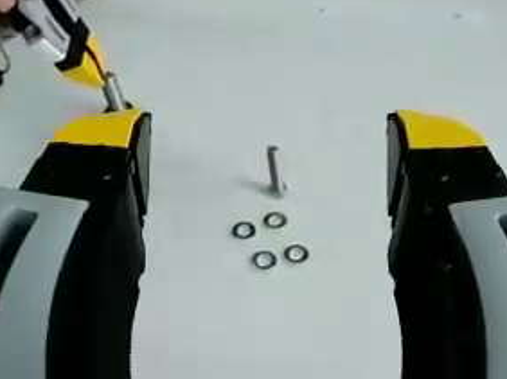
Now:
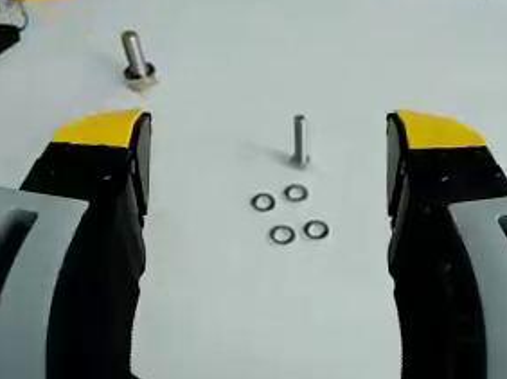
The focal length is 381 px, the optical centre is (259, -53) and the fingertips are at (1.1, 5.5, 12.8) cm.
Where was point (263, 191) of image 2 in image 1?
[243, 219]
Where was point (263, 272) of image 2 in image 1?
[246, 294]
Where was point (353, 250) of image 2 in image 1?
[333, 271]
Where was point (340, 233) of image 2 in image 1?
[320, 256]
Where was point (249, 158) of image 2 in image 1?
[229, 189]
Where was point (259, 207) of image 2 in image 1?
[240, 235]
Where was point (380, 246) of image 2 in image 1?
[379, 248]
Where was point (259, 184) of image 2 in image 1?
[240, 213]
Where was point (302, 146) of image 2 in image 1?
[278, 175]
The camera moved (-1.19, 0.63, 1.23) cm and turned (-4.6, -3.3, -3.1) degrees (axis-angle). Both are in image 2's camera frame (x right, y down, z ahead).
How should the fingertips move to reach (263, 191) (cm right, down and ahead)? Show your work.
In image 1: (243, 219)
Lens distortion: too large to triangulate
Depth ≈ 25.9 cm
Right of the camera ≈ 0.3 cm
Down from the camera ≈ 19.5 cm
From the fingertips = (right, down, depth) − fingertips = (0.3, 19.5, 25.9) − (1.1, 5.5, 12.8) = (-0.8, 14.0, 13.1) cm
Would the fingertips close on that exact spot? no
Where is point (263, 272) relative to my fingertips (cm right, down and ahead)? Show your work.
In image 1: (246, 294)
Lens distortion: too large to triangulate
Depth ≈ 18.9 cm
Right of the camera ≈ 0.2 cm
Down from the camera ≈ 22.2 cm
From the fingertips = (right, down, depth) − fingertips = (0.2, 22.2, 18.9) − (1.1, 5.5, 12.8) = (-0.9, 16.7, 6.1) cm
Would the fingertips close on that exact spot? no
